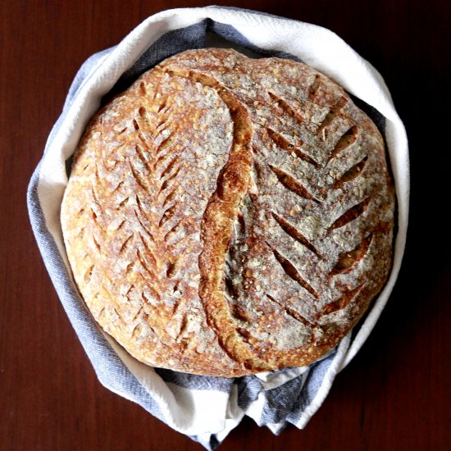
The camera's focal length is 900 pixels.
> Judging by the image, how wide do you think the round bread loaf at [229, 216] is?
Roughly 230 mm.
> Can you tell how far the round bread loaf at [229, 216] is from the camera?
Roughly 619 mm.
